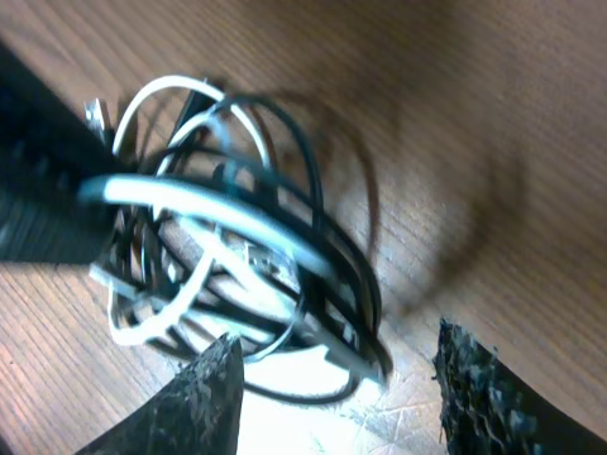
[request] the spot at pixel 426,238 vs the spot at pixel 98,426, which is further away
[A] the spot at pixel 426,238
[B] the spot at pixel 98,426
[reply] B
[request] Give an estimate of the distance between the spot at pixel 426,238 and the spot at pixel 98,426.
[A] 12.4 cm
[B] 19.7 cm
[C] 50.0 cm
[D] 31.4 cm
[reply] B
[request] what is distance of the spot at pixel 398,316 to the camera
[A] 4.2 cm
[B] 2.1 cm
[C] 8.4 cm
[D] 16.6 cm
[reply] D
